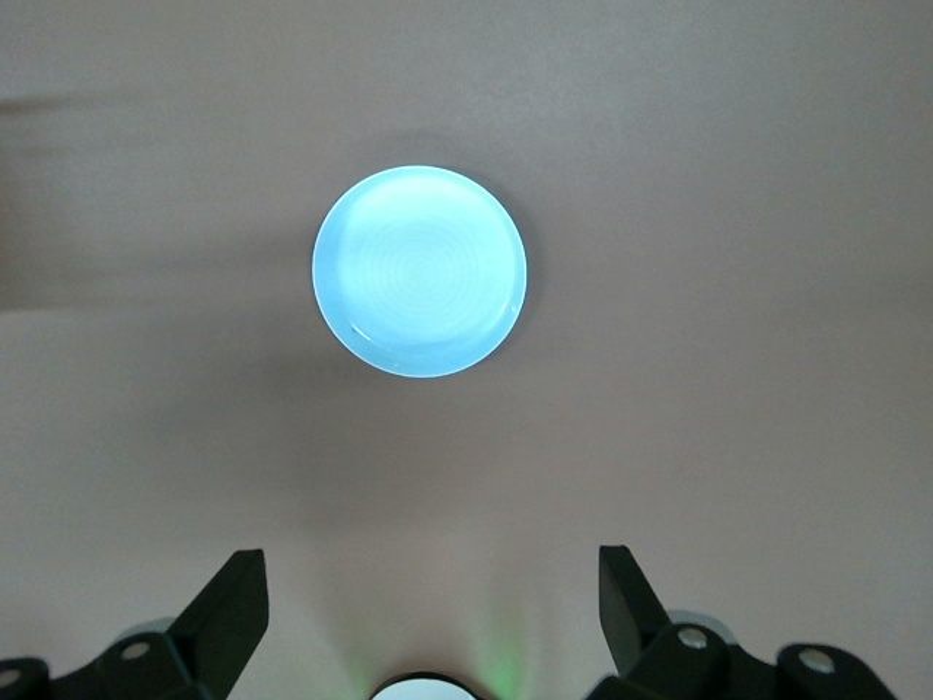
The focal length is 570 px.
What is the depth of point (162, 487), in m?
0.58
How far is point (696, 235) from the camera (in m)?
0.49
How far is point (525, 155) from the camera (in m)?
0.47
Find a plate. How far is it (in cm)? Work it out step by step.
Location: (419, 273)
Opposite edges: (312, 271), (525, 271)
Size in pixels = 525 − 312 = 213 px
Physical size ≈ 18.6 cm
Distance from the camera = focal length × physical size ÷ size in pixels = 570 × 18.6 ÷ 213 = 49.8 cm
